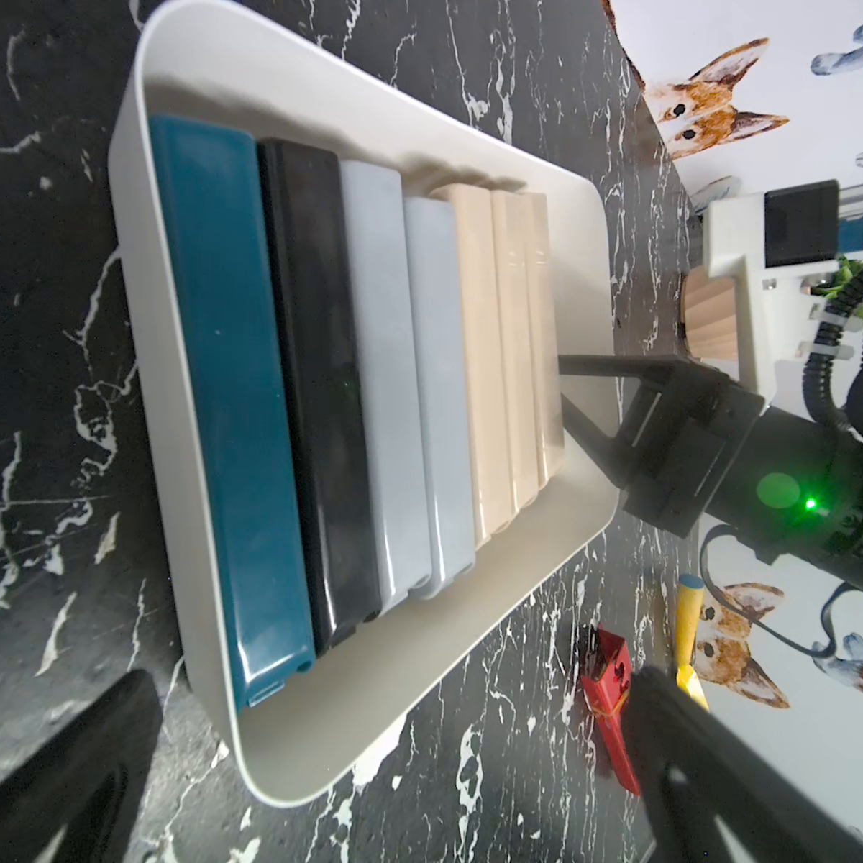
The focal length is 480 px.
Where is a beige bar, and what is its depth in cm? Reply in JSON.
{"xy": [493, 510], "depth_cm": 20.4}
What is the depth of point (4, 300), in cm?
11.2
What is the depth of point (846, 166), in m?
0.58
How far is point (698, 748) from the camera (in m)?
0.08
